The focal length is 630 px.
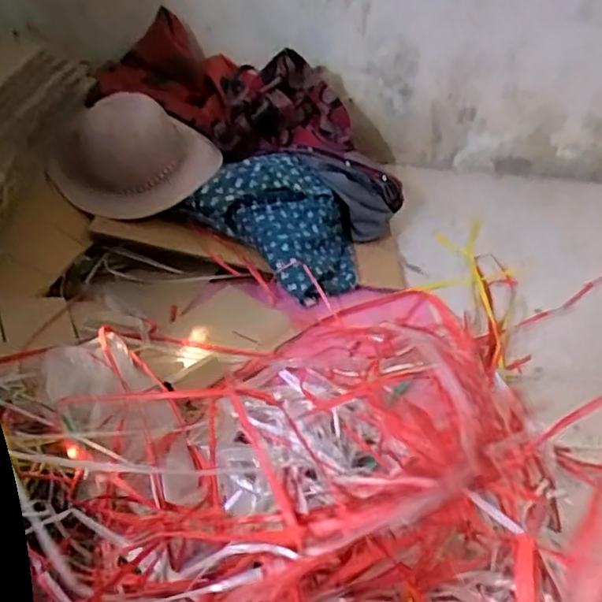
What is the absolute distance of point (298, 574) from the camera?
0.532m

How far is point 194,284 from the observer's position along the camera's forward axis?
107.4 cm

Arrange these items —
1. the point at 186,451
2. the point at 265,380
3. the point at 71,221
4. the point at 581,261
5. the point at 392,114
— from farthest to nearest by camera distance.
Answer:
1. the point at 392,114
2. the point at 581,261
3. the point at 71,221
4. the point at 265,380
5. the point at 186,451

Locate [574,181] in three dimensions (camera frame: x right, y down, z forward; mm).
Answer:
(656, -286, 1512)

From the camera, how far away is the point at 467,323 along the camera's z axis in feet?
3.527

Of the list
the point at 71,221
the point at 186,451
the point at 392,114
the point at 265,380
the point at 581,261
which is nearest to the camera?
the point at 186,451

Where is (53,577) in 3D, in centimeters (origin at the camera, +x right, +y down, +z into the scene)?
(-21.8, 24.4, 55.6)

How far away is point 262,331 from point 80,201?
395 mm

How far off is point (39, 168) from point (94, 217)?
0.121m

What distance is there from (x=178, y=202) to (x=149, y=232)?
8.5 centimetres

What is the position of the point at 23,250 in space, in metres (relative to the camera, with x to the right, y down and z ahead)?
(-0.426, -0.077, 0.968)

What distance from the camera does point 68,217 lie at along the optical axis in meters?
1.069

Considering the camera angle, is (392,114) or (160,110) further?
(392,114)

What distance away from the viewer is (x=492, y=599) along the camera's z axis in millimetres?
627

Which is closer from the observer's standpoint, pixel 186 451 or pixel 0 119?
pixel 186 451

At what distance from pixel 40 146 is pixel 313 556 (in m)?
0.780

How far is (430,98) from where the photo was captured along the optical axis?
1457 mm

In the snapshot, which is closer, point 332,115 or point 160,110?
point 160,110

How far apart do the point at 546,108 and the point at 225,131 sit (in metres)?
0.802

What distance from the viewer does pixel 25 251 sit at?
971 mm

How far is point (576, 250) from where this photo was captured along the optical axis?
49.47 inches

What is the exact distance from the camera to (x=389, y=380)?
93.3 cm

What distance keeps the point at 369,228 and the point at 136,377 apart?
597 millimetres
